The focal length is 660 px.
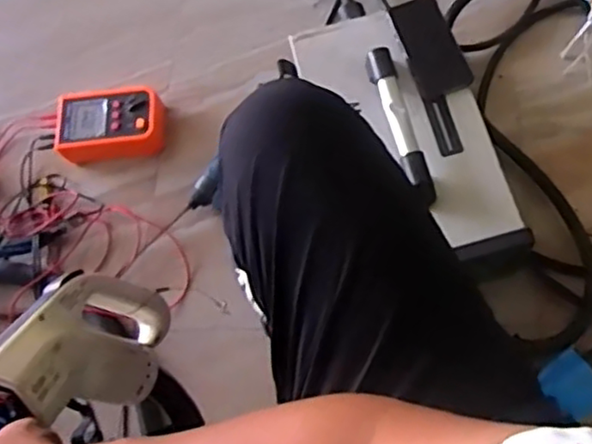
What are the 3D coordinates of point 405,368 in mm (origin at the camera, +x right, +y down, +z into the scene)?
(85, 108, 505)

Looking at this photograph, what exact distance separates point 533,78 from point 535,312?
40.9cm

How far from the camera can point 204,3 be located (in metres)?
1.26

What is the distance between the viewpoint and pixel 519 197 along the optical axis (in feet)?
3.29

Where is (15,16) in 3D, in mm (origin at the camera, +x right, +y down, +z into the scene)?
(-533, -403, 1324)

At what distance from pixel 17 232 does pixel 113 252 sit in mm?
177

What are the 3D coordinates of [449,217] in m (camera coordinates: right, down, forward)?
(0.209, -0.007, 0.869)

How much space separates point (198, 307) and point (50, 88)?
516 mm

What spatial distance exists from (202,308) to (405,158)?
419 mm

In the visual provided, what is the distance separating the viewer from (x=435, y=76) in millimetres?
939

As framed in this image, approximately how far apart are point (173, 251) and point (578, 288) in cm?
63.5

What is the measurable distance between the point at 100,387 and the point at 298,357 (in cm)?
22.6

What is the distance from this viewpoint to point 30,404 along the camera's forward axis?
1.887 ft

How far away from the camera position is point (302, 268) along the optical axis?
53.1 centimetres

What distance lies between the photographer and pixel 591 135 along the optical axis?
1.06 metres

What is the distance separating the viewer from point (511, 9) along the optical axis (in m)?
1.14

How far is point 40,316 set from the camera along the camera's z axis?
0.64 m

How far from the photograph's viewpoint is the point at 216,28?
1.24 m
